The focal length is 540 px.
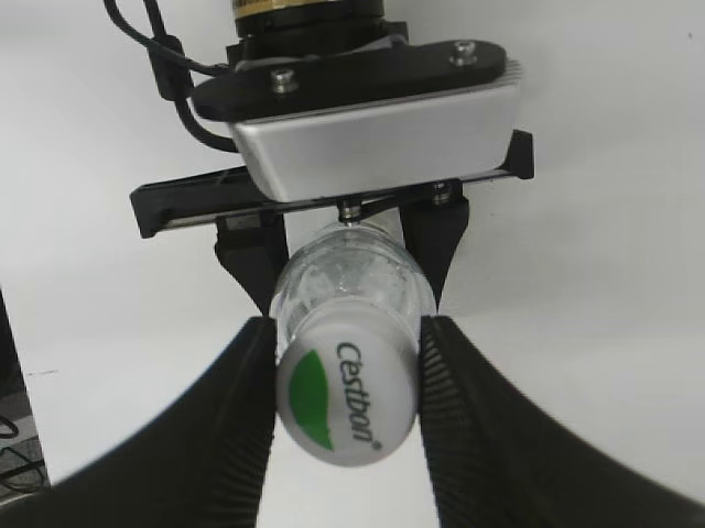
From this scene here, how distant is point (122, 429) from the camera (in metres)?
0.303

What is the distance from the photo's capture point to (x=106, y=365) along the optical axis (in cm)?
30.0

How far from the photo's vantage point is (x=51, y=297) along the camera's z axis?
296mm

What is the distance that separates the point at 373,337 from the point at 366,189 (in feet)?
0.145

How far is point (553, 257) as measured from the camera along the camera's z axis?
28.7 centimetres

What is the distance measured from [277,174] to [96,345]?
0.218 meters

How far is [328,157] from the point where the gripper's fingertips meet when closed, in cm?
4.8

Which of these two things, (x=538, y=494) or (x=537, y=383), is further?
(x=537, y=383)

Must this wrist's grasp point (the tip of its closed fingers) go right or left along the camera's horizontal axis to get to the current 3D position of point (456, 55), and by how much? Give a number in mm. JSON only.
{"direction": "right", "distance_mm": 26}

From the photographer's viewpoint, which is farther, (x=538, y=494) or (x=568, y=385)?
(x=568, y=385)

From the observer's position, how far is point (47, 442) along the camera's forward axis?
0.305 m

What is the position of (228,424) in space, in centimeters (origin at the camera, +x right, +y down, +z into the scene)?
(-1.8, 2.6, 7.8)

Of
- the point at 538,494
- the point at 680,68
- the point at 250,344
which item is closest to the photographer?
the point at 538,494

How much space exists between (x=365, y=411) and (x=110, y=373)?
237mm

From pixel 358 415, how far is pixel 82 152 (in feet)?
0.796

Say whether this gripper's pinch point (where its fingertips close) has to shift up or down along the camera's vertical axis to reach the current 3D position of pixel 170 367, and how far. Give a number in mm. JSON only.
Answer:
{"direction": "down", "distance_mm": 43}

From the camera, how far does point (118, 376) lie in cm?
30.0

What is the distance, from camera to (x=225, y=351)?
9.7 cm

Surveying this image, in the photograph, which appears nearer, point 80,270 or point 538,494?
point 538,494

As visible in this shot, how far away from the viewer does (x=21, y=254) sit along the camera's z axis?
0.294m

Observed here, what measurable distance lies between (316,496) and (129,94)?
241 millimetres

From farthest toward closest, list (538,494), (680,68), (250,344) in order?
(680,68) → (250,344) → (538,494)

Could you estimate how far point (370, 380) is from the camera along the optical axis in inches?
4.30

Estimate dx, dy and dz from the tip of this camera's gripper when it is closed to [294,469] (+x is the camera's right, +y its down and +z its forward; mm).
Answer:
(-33, 101, 182)

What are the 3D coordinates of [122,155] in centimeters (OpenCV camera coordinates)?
(-12.2, -4.6, 28.6)

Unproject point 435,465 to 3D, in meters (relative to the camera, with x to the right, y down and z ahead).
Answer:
(0.016, 0.043, 0.106)

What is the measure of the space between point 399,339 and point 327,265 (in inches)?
2.55
